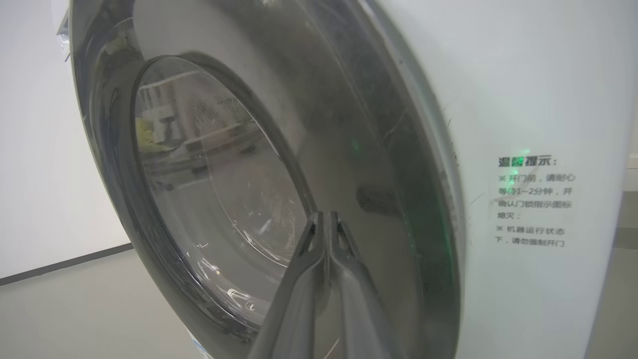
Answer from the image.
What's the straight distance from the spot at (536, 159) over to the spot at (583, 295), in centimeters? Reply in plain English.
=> The Euclidean distance from the spot at (536, 159) to the spot at (583, 295) measures 7.9 centimeters.
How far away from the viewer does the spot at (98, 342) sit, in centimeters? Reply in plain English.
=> Seen from the camera, the spot at (98, 342) lies at a depth of 82.2 centimeters.
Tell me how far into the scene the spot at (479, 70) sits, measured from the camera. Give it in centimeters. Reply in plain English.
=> The distance from the camera to the spot at (479, 70) is 11.3 centimeters.
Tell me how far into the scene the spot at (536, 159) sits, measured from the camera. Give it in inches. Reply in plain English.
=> The spot at (536, 159) appears at a camera distance of 4.4 inches.
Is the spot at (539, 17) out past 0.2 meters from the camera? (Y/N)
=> N
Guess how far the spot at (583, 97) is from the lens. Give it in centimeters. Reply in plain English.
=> In this image, the depth of the spot at (583, 97) is roughly 9.6 centimeters.
